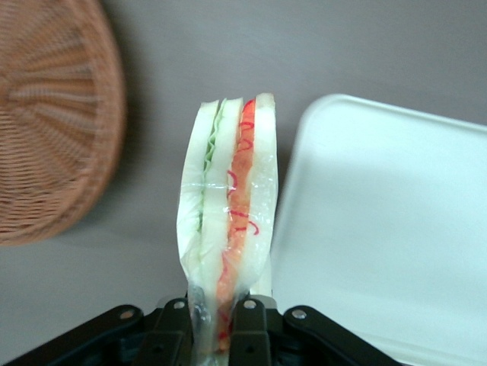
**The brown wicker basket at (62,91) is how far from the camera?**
278mm

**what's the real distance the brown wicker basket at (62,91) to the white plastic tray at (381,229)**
342mm

